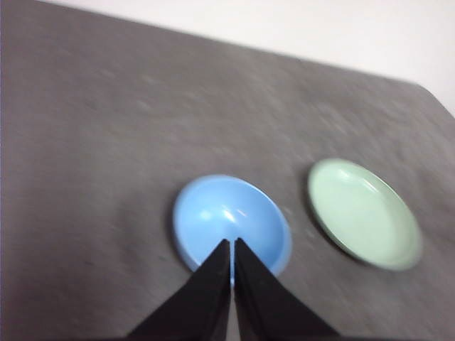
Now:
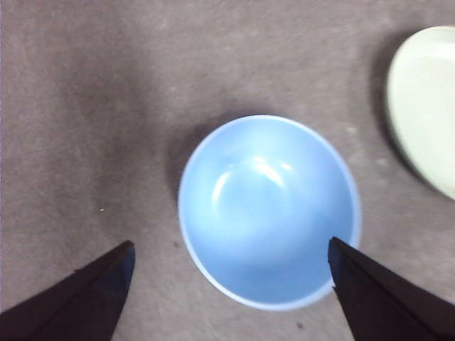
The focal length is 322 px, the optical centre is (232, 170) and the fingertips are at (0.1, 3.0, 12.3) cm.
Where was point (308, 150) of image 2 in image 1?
[258, 203]
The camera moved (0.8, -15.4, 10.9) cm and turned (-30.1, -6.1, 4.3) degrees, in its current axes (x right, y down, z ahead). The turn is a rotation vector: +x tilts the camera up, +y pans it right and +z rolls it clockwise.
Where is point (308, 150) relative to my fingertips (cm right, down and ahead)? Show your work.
Same point in image 1: (258, 203)
Lens distortion: small
With the camera's turn undone = (258, 203) rotated by (30.1, 6.1, -4.3) degrees = (294, 20)
Parallax in y = 20 - 150 = -130 px
Pixels from centre = 20 - 170 = -150 px
Depth = (focal length · move down - pixels from centre · move ahead) / parallax = (322 · (-15.4) - (-150) · 10.9) / (-130) = (-4958.8 - (-1635)) / (-130) = -3323.8 / (-130) = 25.6 cm
Right of the camera = (x - centre x) · depth / focal length = (308 - 232) · 25.6 / 322 = 6.0 cm
Down from the camera = (y - centre y) · depth / focal length = (150 - 170) · 25.6 / 322 = -1.6 cm
Offset = (right, down, depth) - fingertips = (6.0, -1.6, 25.6) - (0.1, 3.0, 12.3) = (5.9, -4.6, 13.3) cm
Is that point where the fingertips would close? no
